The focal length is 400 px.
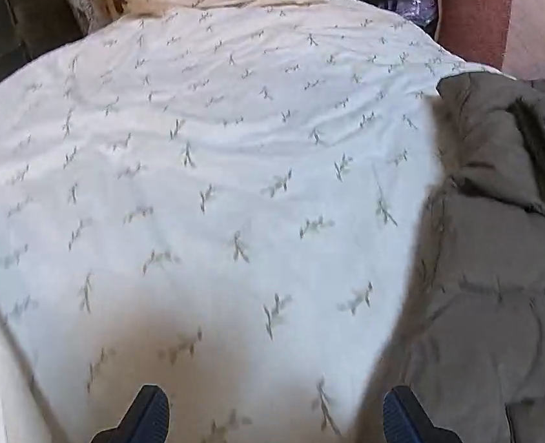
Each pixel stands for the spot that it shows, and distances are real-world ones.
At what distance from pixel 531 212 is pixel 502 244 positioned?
0.052 m

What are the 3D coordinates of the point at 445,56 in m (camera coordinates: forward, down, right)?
(0.510, -0.252, 0.249)

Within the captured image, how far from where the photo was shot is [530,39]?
46.4 centimetres

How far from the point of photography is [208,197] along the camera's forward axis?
276mm

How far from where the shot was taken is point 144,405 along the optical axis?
95 millimetres

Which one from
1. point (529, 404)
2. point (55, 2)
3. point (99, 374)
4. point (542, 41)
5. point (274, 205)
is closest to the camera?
point (529, 404)

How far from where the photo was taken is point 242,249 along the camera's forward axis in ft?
0.787

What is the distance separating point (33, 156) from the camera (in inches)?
12.85

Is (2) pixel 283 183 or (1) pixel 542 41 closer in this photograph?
(2) pixel 283 183

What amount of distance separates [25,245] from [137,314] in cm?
12.1

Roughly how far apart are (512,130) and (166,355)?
0.954ft

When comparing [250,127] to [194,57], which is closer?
[250,127]

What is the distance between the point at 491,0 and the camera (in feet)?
1.551

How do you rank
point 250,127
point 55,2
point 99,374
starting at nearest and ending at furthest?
point 99,374 → point 250,127 → point 55,2

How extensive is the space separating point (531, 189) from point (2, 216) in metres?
0.399

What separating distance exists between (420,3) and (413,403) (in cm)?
67.1

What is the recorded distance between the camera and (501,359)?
0.158 metres

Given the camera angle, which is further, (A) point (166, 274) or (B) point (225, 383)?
(A) point (166, 274)

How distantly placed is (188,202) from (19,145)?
0.724ft

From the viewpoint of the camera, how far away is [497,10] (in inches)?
18.58

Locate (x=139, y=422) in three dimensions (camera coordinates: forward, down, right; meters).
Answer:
(0.087, 0.050, -0.034)

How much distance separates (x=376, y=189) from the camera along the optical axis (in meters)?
0.283

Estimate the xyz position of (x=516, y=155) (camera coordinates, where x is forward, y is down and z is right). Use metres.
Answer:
(0.246, -0.054, 0.174)
